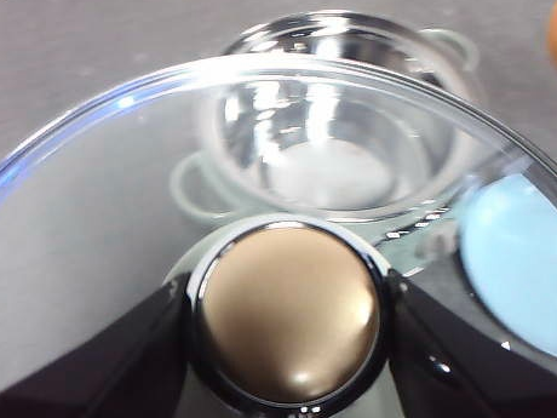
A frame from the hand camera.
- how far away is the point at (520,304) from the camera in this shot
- approximately 490 millimetres
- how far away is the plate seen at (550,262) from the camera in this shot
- approximately 513 millimetres
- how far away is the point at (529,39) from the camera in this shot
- approximately 698 millimetres
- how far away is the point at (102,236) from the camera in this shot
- approximately 538 millimetres
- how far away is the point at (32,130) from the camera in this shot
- approximately 623 millimetres
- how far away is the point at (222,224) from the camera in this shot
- approximately 443 millimetres
